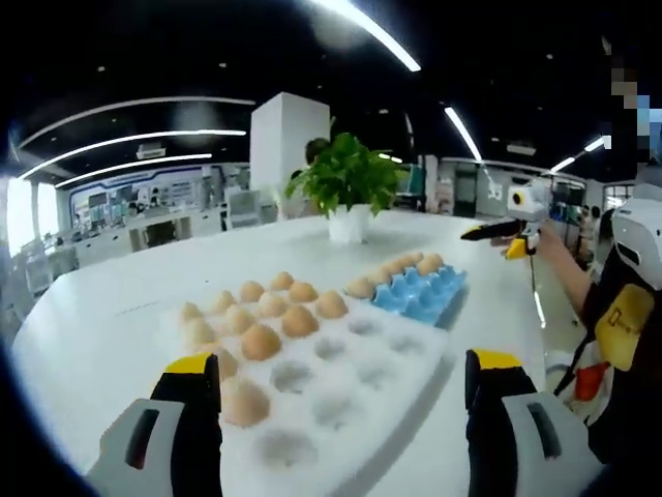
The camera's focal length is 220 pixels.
- need width of the brown egg at (300, 323)
Roughly is fine. Answer in a sentence.
- It's about 4 centimetres across.
- Give me the range from the camera to the white egg tray at (343, 387). Roughly is fine. Tell me briefly.
- Maybe 16 centimetres.
